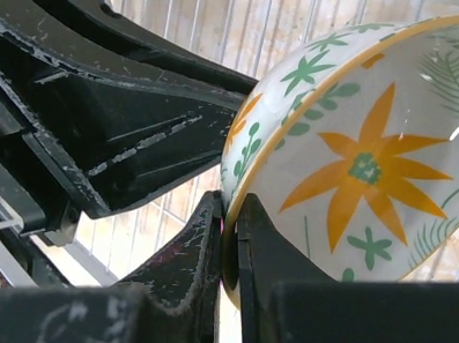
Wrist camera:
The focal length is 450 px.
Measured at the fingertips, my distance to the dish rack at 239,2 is 19.6 centimeters.
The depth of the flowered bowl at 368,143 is 17.9 centimeters.
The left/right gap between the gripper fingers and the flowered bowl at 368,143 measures 5.2 centimeters right.
